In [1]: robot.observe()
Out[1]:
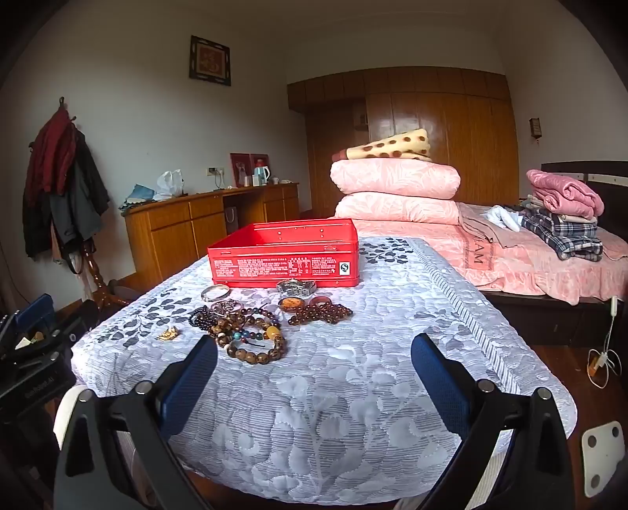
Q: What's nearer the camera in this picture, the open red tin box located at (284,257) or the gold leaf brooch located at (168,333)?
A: gold leaf brooch
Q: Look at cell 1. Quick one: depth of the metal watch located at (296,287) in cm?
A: 34.3
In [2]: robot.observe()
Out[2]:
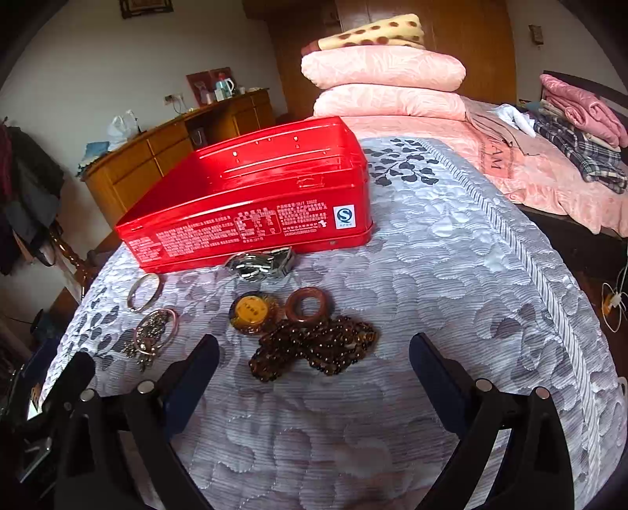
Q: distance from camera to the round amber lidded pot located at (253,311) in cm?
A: 15.6
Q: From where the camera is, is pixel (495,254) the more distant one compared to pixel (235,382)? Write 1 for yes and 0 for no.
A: 1
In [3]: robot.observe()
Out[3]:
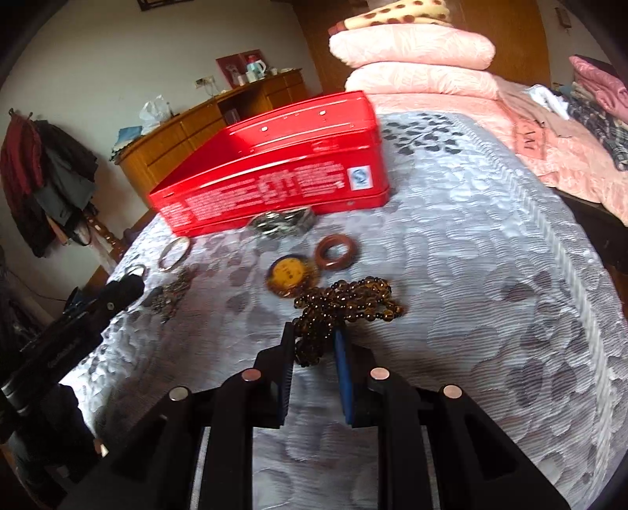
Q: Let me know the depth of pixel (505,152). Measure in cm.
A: 20.3
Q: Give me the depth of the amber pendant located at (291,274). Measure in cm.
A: 15.8
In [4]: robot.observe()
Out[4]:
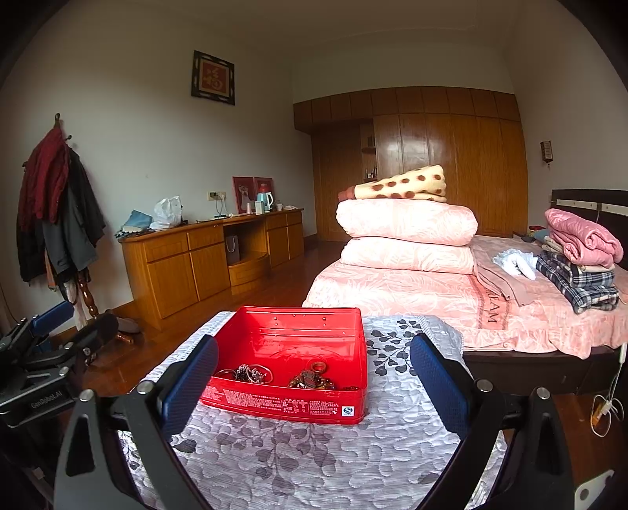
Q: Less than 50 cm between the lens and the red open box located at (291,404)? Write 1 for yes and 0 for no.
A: 1
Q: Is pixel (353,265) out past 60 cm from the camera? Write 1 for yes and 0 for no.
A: 1
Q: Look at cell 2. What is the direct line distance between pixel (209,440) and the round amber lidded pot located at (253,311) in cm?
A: 9.0
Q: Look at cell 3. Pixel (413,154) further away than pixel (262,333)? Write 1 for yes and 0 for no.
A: 1
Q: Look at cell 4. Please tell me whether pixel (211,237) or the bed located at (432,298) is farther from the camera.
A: pixel (211,237)
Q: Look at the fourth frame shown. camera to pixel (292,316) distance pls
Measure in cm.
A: 48.5
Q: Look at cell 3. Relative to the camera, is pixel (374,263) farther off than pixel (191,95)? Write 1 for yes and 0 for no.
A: 0
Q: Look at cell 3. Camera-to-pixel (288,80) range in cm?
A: 207.2
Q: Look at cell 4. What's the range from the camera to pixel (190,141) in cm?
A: 195.1
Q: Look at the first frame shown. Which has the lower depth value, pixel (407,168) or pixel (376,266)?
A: pixel (376,266)
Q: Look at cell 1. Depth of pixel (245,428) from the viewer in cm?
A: 14.1
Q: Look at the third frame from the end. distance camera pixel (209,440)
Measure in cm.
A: 9.9
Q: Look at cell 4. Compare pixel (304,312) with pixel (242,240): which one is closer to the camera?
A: pixel (304,312)
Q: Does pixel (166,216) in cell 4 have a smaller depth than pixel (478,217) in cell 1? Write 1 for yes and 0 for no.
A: 0
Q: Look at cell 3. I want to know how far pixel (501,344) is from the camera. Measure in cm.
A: 9.0
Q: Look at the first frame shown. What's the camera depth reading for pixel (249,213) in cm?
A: 260.1
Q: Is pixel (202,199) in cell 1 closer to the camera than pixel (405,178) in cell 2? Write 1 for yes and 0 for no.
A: 0
